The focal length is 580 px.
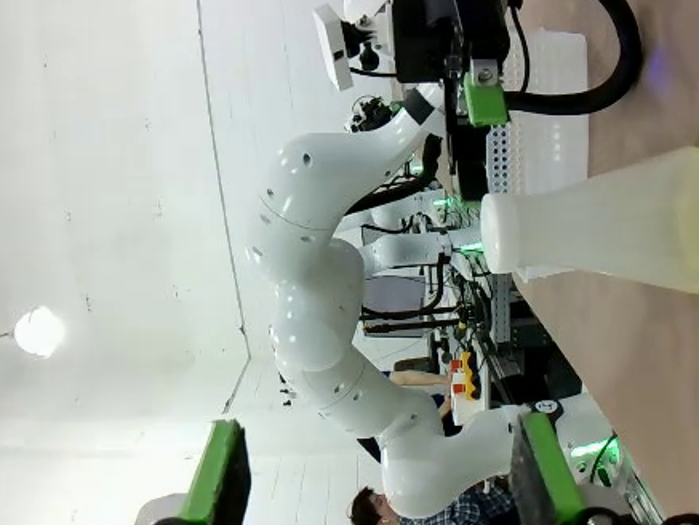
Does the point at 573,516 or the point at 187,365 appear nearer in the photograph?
the point at 573,516

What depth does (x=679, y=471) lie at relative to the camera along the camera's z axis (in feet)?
1.365

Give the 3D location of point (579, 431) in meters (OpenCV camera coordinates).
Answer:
(0.370, 0.269, 0.846)

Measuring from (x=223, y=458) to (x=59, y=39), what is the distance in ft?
14.767

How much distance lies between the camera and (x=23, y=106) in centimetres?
378.6

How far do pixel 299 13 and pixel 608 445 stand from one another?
3.817 m

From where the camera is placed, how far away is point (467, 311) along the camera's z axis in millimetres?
2310

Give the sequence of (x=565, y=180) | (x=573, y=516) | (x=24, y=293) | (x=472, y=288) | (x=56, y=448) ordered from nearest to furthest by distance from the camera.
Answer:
(x=573, y=516) → (x=565, y=180) → (x=472, y=288) → (x=56, y=448) → (x=24, y=293)

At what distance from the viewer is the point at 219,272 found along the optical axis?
442.6 centimetres

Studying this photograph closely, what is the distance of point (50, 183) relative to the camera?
156.99 inches

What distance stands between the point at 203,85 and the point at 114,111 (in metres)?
0.699

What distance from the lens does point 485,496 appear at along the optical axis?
7.872 feet

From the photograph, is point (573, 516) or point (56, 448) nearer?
point (573, 516)

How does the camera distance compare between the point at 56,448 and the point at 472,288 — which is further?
the point at 56,448

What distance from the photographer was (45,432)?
3.701 meters

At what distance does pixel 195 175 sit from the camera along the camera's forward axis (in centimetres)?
416.4

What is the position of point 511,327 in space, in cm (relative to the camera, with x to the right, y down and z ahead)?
(57.8, 23.0, 199.7)

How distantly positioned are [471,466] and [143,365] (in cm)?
416.9

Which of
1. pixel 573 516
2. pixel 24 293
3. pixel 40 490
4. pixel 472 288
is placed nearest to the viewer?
pixel 573 516

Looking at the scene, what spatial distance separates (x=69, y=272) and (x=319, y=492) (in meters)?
2.579

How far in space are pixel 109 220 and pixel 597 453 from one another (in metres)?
4.049

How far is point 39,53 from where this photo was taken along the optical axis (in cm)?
369.7

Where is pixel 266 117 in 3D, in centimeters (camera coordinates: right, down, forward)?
(-60.8, -106.0, 409.8)
